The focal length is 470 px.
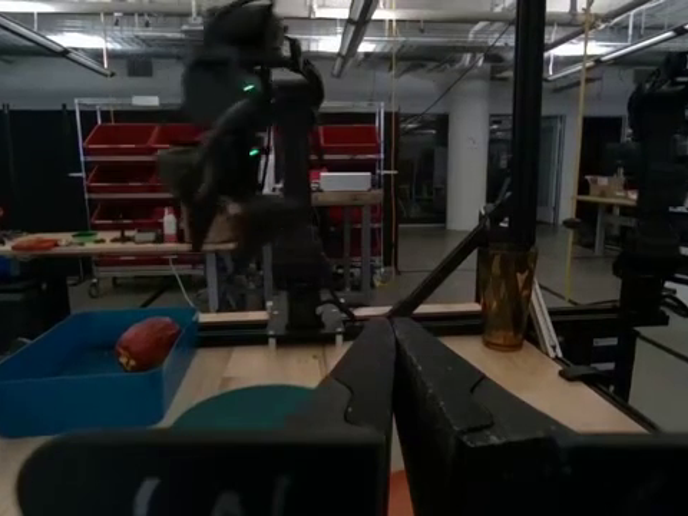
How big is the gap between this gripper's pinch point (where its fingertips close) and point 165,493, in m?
0.078

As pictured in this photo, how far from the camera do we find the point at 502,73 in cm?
485.3

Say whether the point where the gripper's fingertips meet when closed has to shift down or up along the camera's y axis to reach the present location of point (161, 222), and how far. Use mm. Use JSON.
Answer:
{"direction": "up", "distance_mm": 240}

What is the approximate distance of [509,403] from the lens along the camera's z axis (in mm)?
65

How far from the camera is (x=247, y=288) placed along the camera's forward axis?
9.818ft

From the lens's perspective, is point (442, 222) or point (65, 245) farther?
point (442, 222)

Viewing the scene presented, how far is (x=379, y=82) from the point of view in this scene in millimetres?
4811

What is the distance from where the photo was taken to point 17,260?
9.014ft

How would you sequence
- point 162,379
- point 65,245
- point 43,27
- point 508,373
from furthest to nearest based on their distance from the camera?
point 43,27 > point 65,245 > point 508,373 > point 162,379

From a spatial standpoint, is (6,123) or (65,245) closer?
(65,245)

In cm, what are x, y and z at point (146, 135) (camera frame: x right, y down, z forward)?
(-150.4, -93.5, 357.9)

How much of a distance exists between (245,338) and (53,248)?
2382mm

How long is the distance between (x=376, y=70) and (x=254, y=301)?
2.999 meters

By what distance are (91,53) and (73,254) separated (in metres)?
3.091

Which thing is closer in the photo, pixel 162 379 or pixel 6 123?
pixel 162 379

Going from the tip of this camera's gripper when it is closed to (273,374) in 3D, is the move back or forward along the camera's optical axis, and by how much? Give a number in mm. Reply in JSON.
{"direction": "forward", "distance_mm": 533}

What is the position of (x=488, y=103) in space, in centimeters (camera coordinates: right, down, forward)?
(152.2, -162.5, 486.5)

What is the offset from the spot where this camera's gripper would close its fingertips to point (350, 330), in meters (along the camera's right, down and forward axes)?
(-0.002, 0.100, 0.659)

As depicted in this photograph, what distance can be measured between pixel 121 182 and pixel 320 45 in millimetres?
2403

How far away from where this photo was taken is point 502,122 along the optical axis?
16.035ft

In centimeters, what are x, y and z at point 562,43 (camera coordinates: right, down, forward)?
(211.9, -207.6, 443.0)

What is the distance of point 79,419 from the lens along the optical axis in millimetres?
497

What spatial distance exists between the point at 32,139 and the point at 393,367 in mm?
4396

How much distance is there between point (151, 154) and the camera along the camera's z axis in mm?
3575

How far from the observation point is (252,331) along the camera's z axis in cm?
76.6

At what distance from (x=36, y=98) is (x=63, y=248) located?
9.681 ft

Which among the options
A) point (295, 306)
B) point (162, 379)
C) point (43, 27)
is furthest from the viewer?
point (43, 27)
